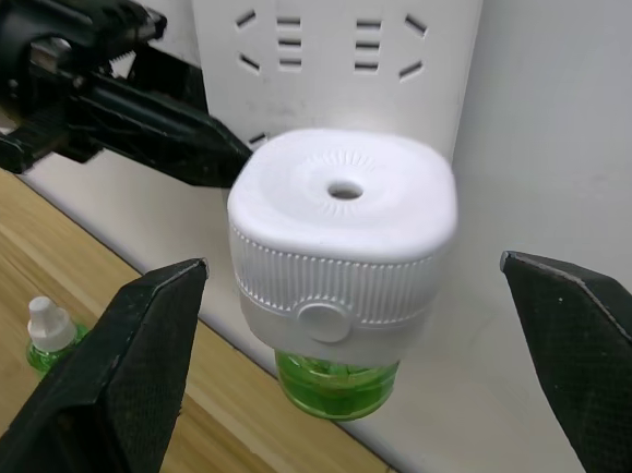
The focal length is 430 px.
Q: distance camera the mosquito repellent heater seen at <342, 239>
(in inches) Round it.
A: around 4 in
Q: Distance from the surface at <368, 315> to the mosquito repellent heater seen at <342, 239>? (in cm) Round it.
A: around 2 cm
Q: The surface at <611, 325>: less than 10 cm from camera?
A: yes
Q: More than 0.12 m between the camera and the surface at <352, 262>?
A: no
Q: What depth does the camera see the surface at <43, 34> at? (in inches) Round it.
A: around 5 in
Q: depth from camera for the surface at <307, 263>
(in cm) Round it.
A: around 10 cm
